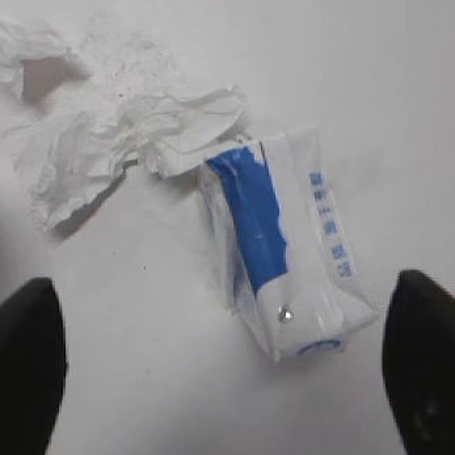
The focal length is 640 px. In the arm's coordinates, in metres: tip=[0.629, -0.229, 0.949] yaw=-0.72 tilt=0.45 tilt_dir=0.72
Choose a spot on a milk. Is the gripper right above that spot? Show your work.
Milk: pixel (279, 245)
Where the gripper would land: (199, 260)
Error right in the picture ≈ 0.020 m
Error up in the picture ≈ 0.012 m
Picture right, in the arm's axes = (cos(yaw), sin(yaw)) = (cos(-0.72), sin(-0.72)) = (0.752, -0.659)
Picture up, in the arm's axes = (-sin(yaw), cos(yaw)) = (0.659, 0.752)
Move = error right · picture right + error up · picture up = 0.020 · (0.752, -0.659) + 0.012 · (0.659, 0.752) = (0.023, -0.004) m
New position = tip + move = (0.629, -0.229) + (0.023, -0.004) = (0.652, -0.233) m
Distance to move = √(0.023² + (-0.004)²) = 0.023 m
Lined up (within 0.02 m)? 0.023 ≥ 0.02, so no
